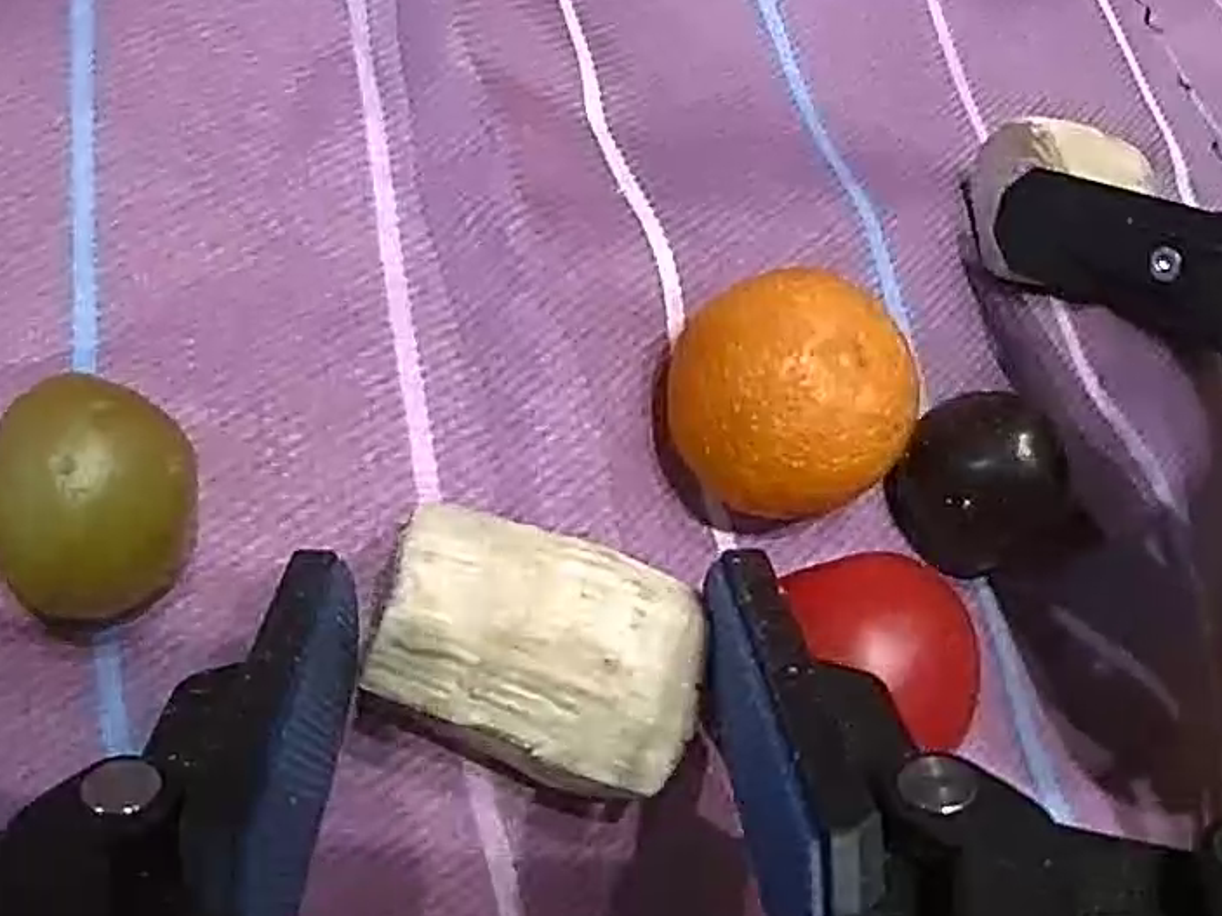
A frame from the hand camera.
**Judging by the image, how wide do you think the small orange fruit at [791, 376] is?**
Roughly 0.03 meters.

**What's the 3D distance the small orange fruit at [791, 376] to the red tomato at [868, 610]?**
Roughly 0.03 meters.

**distance camera the small orange fruit at [791, 376]**
Roughly 0.13 meters.

